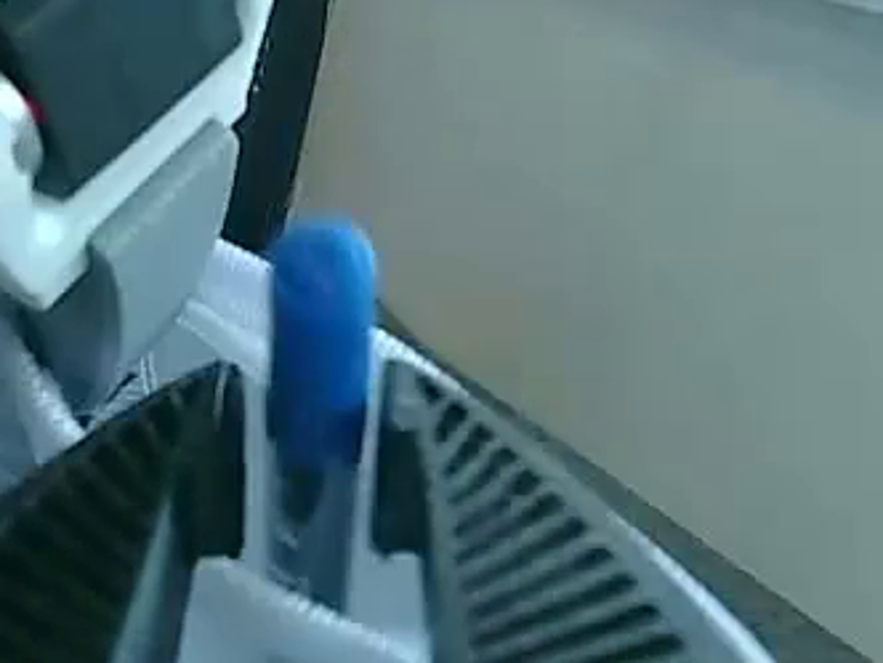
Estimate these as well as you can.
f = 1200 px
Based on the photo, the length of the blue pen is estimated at 1.6 inches.
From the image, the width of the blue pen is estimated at 0.4 inches.
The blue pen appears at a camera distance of 4.8 inches.
